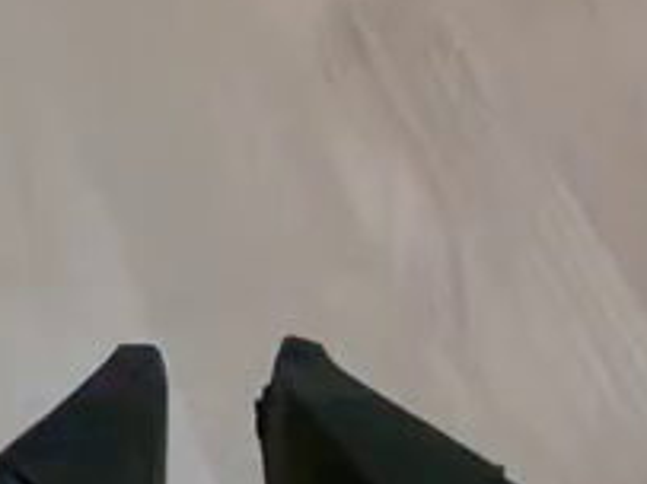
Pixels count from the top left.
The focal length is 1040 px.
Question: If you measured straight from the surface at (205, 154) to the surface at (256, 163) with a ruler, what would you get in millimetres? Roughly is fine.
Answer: ~10 mm.

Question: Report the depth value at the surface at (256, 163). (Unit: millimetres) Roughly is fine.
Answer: ~211 mm.

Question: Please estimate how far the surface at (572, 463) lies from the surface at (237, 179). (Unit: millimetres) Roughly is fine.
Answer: ~81 mm.

